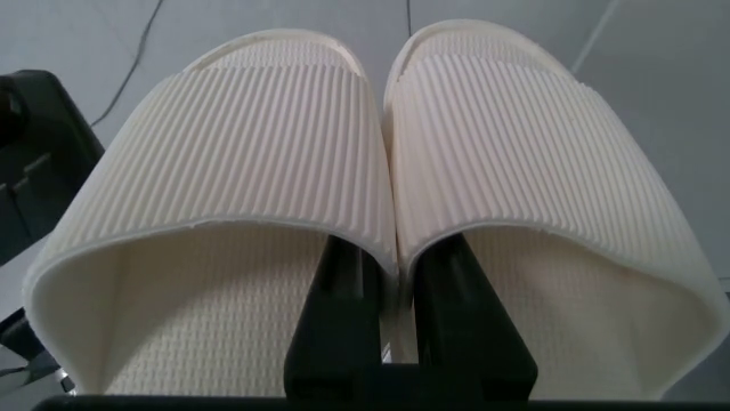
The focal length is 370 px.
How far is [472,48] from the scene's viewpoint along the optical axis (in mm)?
172

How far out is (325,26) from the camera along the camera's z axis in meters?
0.814

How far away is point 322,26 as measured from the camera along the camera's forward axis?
2.677 feet
